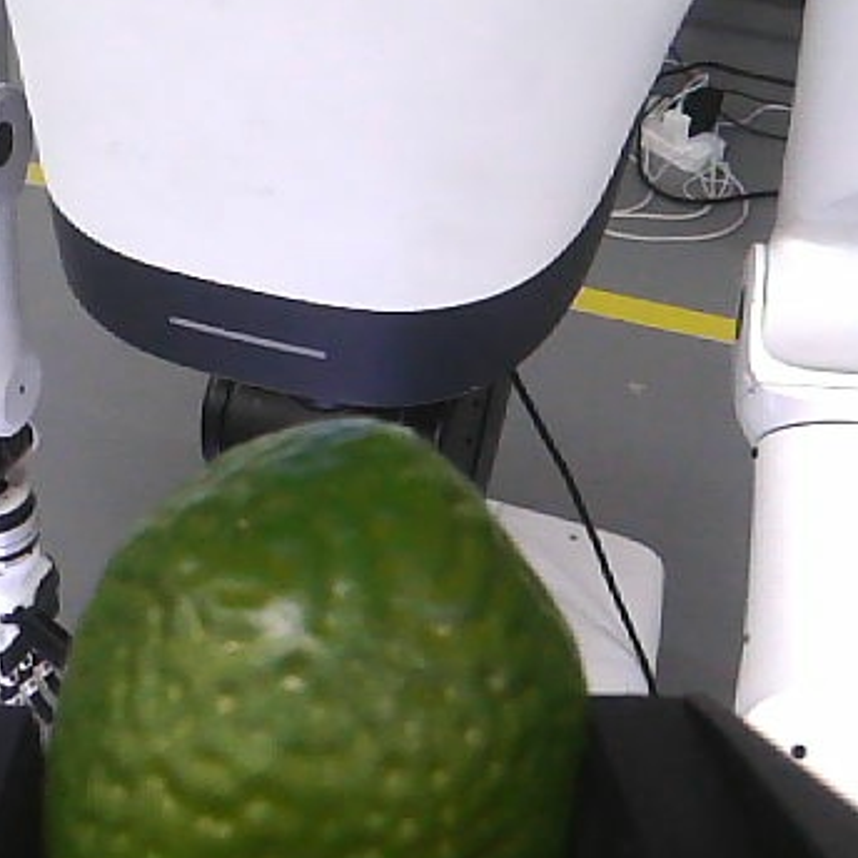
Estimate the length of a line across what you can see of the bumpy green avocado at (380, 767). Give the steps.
Actual size ≈ 4.8 cm
Edges: (48, 747), (574, 779)
Size in pixels = √((574 − 48)² + (779 − 747)²) = 527 px
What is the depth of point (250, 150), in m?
0.475
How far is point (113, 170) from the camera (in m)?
0.511
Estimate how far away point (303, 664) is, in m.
0.101
